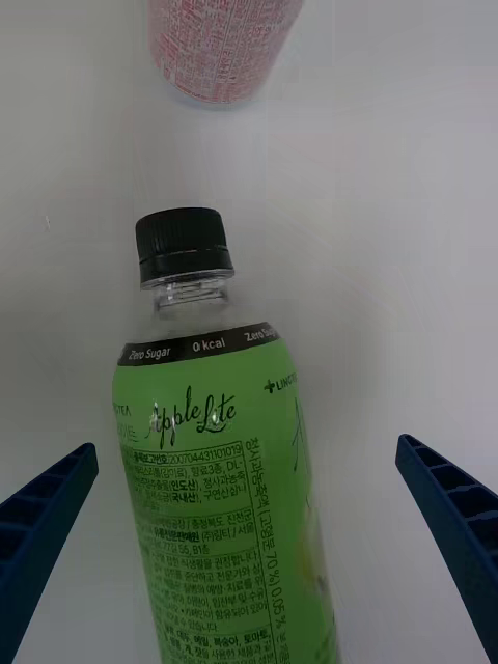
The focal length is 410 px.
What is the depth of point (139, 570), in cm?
17.3
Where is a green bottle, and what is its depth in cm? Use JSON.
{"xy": [224, 457], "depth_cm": 11.4}
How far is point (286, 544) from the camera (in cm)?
12.1
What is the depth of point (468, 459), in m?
0.210
